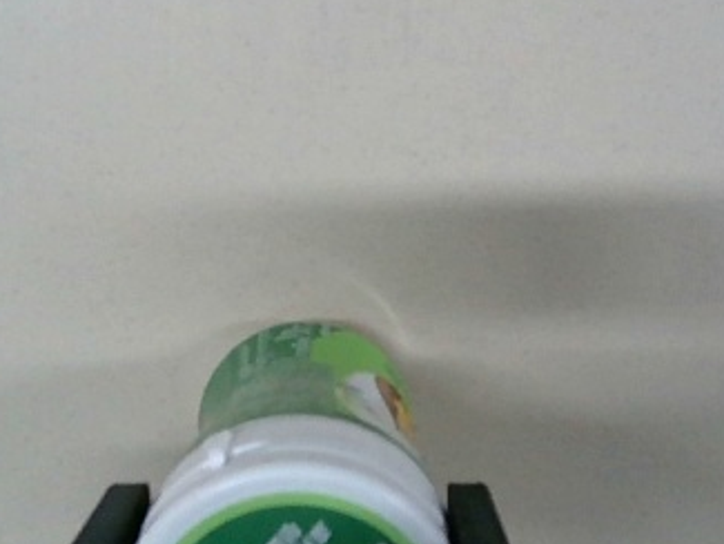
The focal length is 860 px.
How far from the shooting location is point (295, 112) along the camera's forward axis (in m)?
0.202

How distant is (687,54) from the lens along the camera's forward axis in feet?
0.656

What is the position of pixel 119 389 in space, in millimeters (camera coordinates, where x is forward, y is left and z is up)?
(217, 61, -29)

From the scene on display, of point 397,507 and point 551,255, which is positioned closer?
point 397,507

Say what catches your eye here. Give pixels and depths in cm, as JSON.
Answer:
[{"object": "cream-beige tray", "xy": [301, 85], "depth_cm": 20.1}]

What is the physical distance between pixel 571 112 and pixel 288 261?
0.077 m

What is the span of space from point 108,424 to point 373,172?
0.303 feet

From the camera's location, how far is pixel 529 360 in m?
0.216

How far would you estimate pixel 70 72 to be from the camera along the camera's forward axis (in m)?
0.199

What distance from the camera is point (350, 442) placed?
13.6cm

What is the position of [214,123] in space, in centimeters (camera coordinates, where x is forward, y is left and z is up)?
(20.3, 3.5, 3.5)

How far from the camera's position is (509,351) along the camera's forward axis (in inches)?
8.50

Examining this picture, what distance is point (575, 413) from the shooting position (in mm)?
220

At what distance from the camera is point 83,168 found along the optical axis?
0.671 feet

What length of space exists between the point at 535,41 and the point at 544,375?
8.2 cm

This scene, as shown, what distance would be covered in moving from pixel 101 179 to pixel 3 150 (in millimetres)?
24

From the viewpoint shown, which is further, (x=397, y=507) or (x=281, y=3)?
(x=281, y=3)
